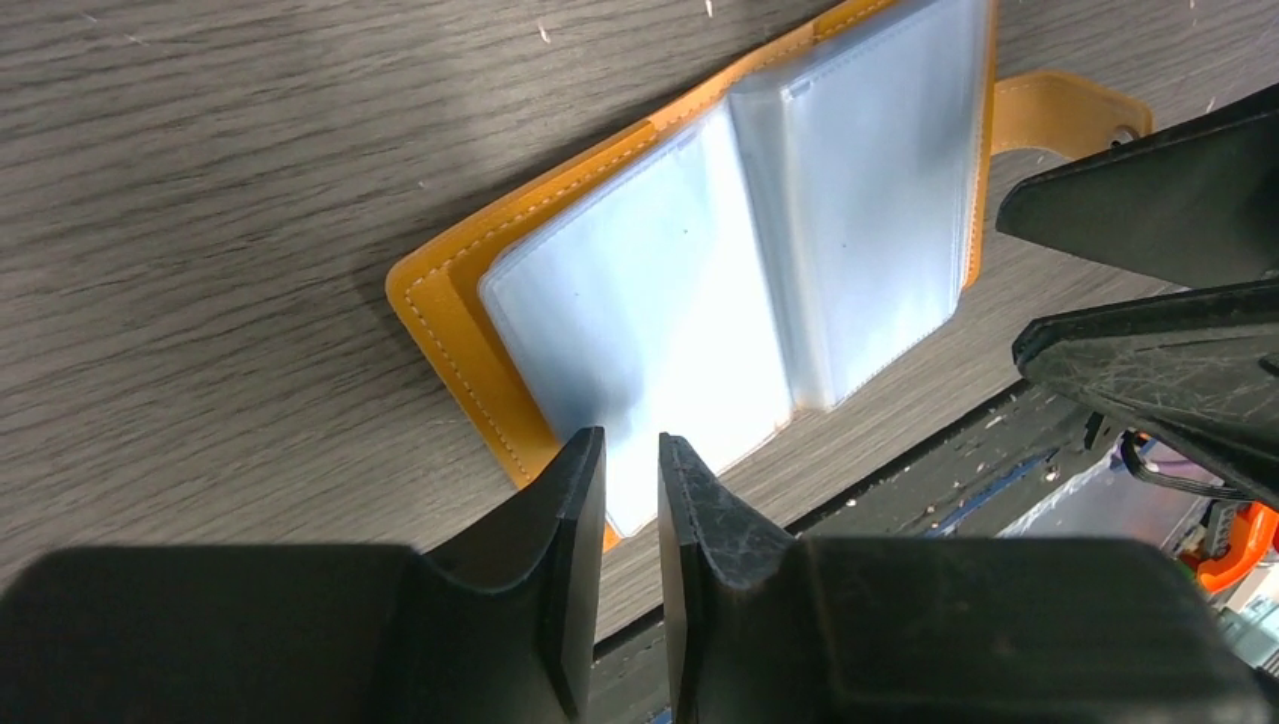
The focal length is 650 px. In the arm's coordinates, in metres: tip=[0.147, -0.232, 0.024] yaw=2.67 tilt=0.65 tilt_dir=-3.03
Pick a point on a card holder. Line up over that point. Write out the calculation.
Card holder: pixel (477, 325)
Where the gripper would land: (618, 436)
Offset right in the image ≈ -0.029 m
Offset up in the image ≈ 0.036 m
Image right, in the arm's axes = (cos(yaw), sin(yaw)) = (cos(2.67), sin(2.67)) = (-0.891, 0.454)
Image up, in the arm's axes = (-sin(yaw), cos(yaw)) = (-0.454, -0.891)
Move = offset right × image right + offset up × image up = -0.029 × (-0.891, 0.454) + 0.036 × (-0.454, -0.891) = (0.009, -0.045) m
Target = tip + move = (0.147, -0.232) + (0.009, -0.045) = (0.156, -0.277) m
Distance to move = √(0.009² + (-0.045)²) = 0.046 m
Lined up already (within 0.02 m)? 0.046 ≥ 0.02, so no
